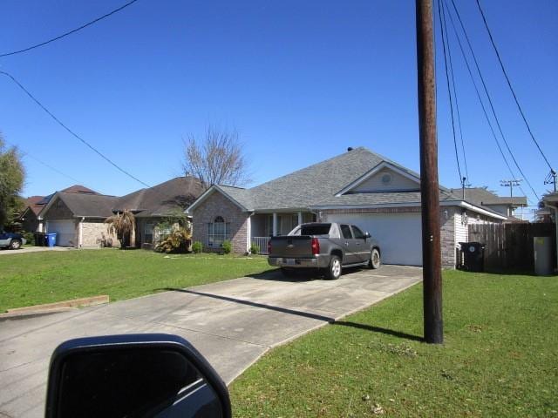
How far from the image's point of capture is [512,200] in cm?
4641

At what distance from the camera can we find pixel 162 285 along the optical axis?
43.2 feet

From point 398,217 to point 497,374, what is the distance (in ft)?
45.5

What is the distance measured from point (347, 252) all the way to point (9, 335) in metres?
10.1

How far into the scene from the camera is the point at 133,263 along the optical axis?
20875 mm

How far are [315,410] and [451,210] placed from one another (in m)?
14.7

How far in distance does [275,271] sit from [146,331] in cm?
911

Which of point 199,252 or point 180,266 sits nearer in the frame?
point 180,266

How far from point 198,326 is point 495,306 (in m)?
6.08

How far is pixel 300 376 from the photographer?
5.30m

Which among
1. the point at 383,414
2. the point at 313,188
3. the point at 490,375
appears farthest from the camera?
the point at 313,188

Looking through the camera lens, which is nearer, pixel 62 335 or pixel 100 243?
pixel 62 335

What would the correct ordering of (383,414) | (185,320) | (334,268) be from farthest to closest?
(334,268), (185,320), (383,414)

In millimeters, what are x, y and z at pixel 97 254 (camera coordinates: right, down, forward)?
(-11048, 2782, 27594)

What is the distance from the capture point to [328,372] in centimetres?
542

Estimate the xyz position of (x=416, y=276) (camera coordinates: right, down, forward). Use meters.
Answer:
(4.54, 2.24, 15.02)

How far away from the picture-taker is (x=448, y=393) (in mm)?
4734

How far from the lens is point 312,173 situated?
2909 cm

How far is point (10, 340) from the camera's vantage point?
733cm

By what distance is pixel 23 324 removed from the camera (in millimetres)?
8453

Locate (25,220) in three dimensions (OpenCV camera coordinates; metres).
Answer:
(-26.01, 1.21, 46.62)

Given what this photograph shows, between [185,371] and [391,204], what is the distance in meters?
17.4

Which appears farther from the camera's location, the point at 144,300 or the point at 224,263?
the point at 224,263
